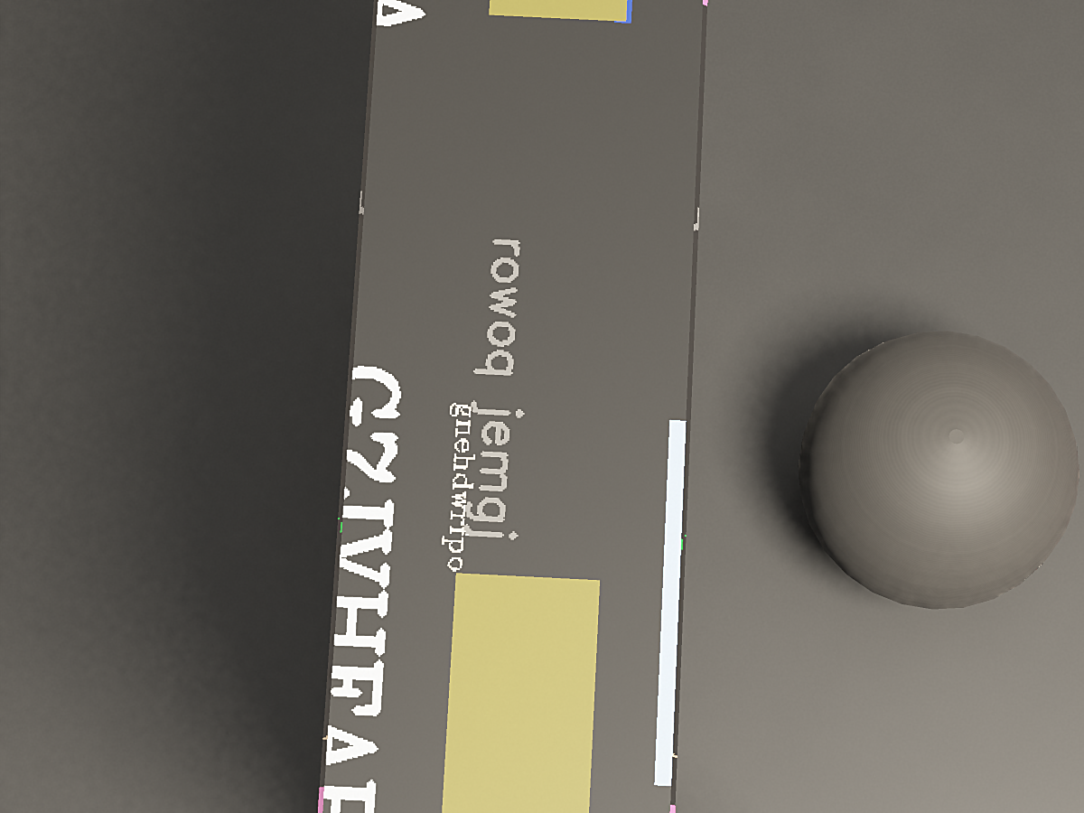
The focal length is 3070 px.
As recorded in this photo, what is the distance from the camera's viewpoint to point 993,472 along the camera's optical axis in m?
0.70

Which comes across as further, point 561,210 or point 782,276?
point 782,276

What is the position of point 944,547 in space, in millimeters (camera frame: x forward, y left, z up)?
(707, -93, -33)

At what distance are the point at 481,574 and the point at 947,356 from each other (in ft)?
0.87

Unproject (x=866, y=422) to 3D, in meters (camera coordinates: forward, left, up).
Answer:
(0.711, -0.075, -0.004)

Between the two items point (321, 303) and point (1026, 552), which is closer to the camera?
point (1026, 552)

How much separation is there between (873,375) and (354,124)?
16.0cm

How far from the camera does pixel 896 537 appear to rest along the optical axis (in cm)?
70.9

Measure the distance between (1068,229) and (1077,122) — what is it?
0.03 meters

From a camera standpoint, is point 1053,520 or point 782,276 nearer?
point 1053,520

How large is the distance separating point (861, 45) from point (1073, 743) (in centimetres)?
18.8

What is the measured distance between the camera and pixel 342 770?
0.47 m

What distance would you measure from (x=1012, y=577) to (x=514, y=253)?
266 mm

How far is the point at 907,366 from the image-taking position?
71.5 centimetres

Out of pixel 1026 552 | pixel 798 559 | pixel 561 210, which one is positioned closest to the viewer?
pixel 561 210

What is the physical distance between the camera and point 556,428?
482 mm

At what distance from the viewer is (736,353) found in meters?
0.78

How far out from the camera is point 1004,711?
755 millimetres

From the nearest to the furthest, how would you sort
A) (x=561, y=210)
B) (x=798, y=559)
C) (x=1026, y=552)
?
(x=561, y=210) → (x=1026, y=552) → (x=798, y=559)

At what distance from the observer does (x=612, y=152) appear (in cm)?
49.3

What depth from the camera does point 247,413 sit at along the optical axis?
77.3 cm

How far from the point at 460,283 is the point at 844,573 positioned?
0.30 meters

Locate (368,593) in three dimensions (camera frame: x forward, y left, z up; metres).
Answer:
(0.475, 0.027, -0.029)
